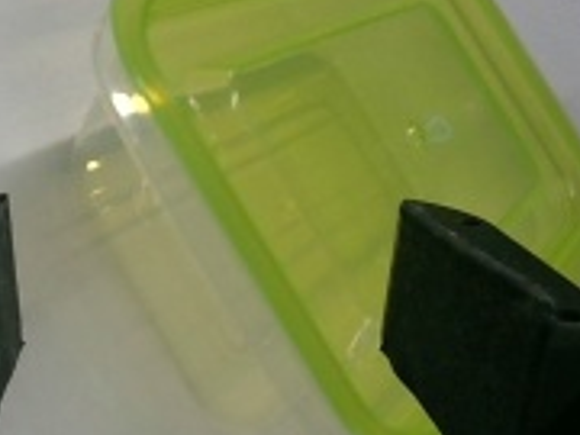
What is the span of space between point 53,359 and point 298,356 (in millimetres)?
52

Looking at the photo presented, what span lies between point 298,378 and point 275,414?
0.050m

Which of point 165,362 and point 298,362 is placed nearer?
point 298,362

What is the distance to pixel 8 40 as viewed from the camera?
16.3 centimetres

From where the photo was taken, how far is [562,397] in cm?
7.8

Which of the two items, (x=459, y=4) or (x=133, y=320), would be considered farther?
(x=459, y=4)

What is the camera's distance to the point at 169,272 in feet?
0.554

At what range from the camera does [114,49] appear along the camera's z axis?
0.128 m

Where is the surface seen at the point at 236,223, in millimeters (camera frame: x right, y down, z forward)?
(-10, 1, 127)

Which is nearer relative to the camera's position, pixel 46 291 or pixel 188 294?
pixel 46 291

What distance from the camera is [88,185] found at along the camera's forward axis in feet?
0.533

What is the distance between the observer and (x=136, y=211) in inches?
6.68

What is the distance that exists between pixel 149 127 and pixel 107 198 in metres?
0.043

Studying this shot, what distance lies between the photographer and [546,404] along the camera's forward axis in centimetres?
7.8

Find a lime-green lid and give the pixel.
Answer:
(346, 156)

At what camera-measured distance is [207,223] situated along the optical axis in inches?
5.04

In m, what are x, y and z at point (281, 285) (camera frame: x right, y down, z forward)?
(-0.002, 0.012, 0.127)
